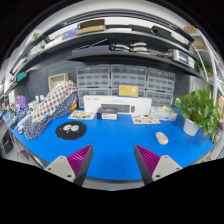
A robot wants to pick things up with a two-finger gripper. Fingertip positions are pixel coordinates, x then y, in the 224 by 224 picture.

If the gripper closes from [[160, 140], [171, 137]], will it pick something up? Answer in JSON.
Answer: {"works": false, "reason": "finger_hits_object"}

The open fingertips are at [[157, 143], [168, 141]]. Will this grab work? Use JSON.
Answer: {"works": true}

